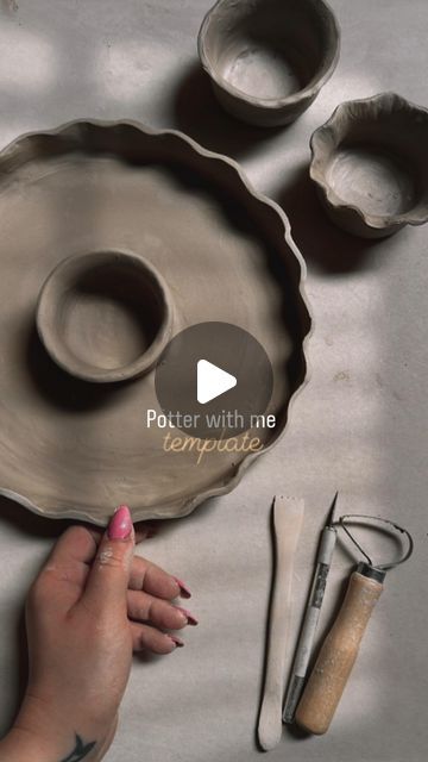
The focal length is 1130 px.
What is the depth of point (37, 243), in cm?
70.1
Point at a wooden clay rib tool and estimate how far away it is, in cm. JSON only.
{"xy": [279, 616], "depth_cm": 71.3}
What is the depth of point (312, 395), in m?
0.741
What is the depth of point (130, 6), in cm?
77.8
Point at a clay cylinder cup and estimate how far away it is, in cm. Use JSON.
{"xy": [105, 316], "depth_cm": 71.3}
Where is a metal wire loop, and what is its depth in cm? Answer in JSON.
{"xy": [381, 522], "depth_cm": 73.3}
